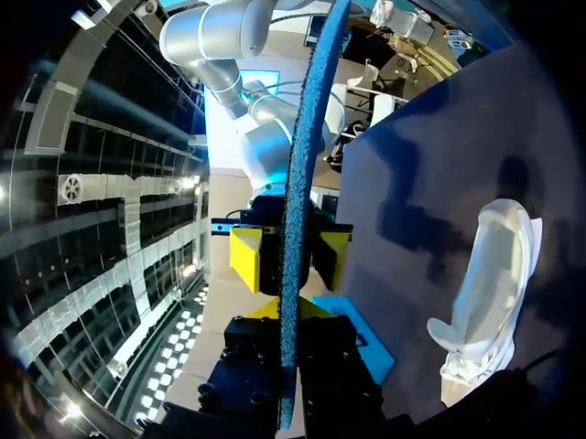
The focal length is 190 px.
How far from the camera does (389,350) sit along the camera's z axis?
354 millimetres

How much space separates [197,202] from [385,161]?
773.7 cm

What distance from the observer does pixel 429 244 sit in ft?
1.039

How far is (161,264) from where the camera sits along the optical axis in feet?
18.129

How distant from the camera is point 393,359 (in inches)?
12.76

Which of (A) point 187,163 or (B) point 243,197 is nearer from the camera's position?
(B) point 243,197

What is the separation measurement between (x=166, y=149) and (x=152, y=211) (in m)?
2.120

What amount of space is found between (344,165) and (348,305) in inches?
25.08

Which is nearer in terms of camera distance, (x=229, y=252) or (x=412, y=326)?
(x=412, y=326)

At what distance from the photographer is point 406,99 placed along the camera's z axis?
1274 millimetres

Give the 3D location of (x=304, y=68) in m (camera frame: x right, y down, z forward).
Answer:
(0.156, -1.830, 1.721)

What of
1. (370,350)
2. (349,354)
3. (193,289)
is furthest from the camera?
(193,289)

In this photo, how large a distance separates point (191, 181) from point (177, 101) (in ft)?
10.717

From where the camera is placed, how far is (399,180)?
17.48 inches

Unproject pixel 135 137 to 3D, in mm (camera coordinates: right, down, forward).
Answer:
(-4204, -2335, 3546)

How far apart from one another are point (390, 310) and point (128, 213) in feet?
18.442

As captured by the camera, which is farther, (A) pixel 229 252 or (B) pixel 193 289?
(B) pixel 193 289

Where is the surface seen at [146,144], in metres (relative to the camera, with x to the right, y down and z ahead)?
(-4.228, -2.327, 4.161)

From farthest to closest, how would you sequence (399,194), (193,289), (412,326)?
(193,289) > (399,194) > (412,326)

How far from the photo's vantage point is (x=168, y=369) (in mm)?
3524

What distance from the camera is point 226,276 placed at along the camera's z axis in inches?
103.43

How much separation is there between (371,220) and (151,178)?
20.008ft

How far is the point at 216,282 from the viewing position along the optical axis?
2.590 meters
